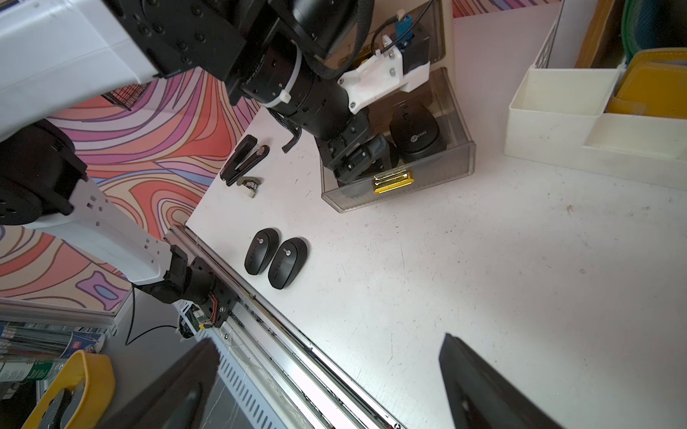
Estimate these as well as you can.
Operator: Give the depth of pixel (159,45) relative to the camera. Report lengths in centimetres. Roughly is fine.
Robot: 17 cm
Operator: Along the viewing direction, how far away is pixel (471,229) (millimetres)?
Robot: 355 mm
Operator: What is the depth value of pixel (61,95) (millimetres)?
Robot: 190 mm
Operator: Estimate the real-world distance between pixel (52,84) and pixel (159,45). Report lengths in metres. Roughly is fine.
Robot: 0.09 m
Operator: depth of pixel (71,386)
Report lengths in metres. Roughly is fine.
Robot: 0.57 m
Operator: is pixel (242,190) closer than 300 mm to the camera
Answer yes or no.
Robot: No
